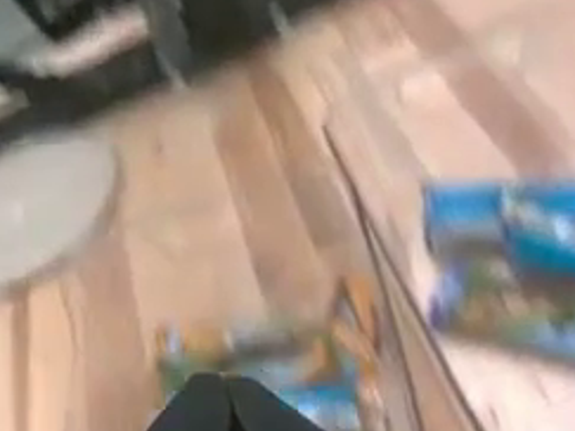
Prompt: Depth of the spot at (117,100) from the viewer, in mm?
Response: It's about 732 mm away.

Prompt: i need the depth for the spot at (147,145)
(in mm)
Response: I'd estimate 674 mm.

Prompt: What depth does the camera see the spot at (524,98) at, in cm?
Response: It's roughly 55.5 cm from the lens.

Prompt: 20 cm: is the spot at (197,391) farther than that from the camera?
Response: No.

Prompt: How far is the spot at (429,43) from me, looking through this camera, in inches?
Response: Somewhere near 25.0 in.

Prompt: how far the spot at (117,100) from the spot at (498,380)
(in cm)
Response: Looks like 46.2 cm.

